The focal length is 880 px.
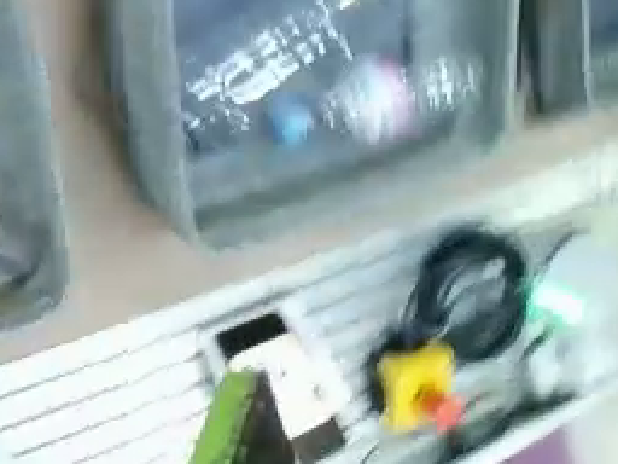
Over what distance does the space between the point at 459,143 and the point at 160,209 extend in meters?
0.248

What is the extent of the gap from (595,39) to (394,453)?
51.6 centimetres

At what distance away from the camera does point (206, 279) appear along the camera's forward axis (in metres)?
0.663

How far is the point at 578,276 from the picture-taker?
100.0 centimetres

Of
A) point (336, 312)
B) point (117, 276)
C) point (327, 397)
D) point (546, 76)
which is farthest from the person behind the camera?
point (336, 312)

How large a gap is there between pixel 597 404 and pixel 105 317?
2.402 feet

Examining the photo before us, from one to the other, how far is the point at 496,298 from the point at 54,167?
2.060 feet

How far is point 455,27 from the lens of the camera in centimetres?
67.6

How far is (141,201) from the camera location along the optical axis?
0.618 m

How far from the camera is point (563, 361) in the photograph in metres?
1.050

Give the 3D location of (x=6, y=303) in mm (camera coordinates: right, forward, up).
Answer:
(-193, 535, -47)

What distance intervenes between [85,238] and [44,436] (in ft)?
0.845

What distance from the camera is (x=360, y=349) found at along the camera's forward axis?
0.935 metres

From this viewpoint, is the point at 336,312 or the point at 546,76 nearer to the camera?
the point at 546,76

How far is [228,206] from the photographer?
0.619 metres

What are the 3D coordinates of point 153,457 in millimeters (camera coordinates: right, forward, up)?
(-155, 827, -218)

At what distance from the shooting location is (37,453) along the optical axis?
763 millimetres

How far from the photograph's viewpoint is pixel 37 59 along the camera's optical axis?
480 mm

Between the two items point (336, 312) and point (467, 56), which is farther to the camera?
point (336, 312)

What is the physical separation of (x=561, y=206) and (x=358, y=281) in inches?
11.93

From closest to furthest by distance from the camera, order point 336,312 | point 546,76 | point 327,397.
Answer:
point 546,76 < point 327,397 < point 336,312

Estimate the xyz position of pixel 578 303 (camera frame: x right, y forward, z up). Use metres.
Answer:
(0.311, 0.988, -0.087)
